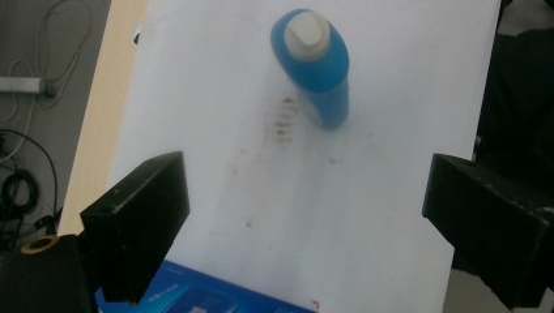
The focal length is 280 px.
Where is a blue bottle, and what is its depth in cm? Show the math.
Position in the image: (309, 46)
Opposite edges: (292, 81), (347, 50)
Apparent size = √((347 − 292)² + (81 − 50)²) = 63 px
Physical size ≈ 4.8 cm
Depth = focal length × physical size / apparent size = 280 × 4.8 / 63 = 21.3 cm
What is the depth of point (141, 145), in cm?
44.1
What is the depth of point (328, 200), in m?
0.374
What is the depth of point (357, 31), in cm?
38.4
